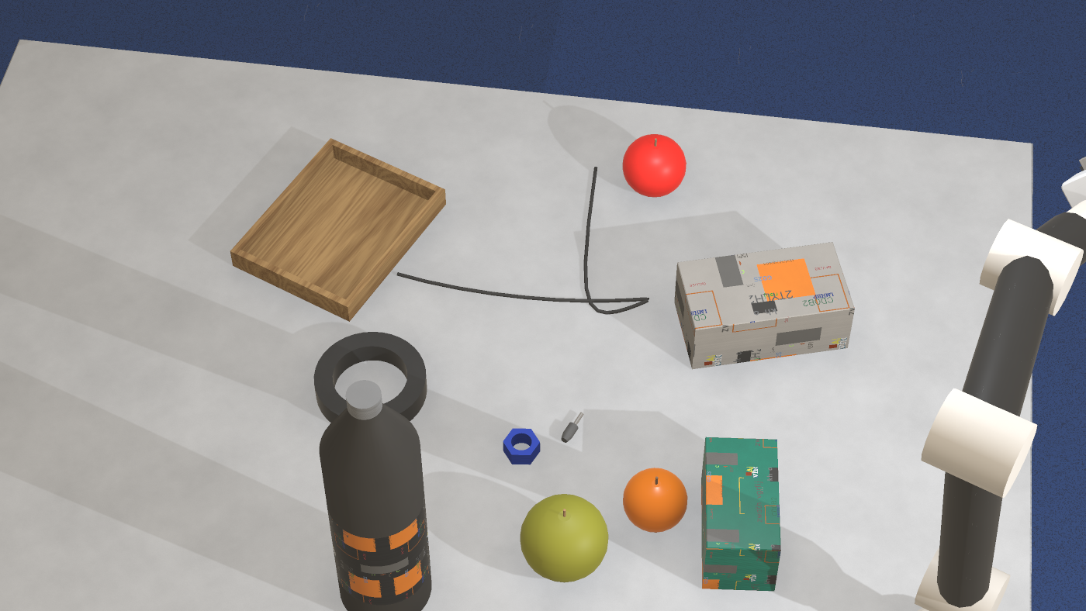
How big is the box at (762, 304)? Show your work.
Actual size ≈ 17.6 cm
Opposite edges: (678, 316), (850, 293)
Size in pixels = √((850 - 678)² + (316 - 293)²) = 174 px
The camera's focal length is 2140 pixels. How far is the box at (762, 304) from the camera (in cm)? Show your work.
Distance = focal length × actual size / size in pixels = 2140 × 17.6 / 174 = 216.5 cm
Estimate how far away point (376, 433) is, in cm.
181.1
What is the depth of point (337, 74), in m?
2.466
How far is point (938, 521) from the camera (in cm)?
208.4
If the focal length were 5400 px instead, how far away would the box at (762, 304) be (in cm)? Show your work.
Distance = focal length × actual size / size in pixels = 5400 × 17.6 / 174 = 546.2 cm
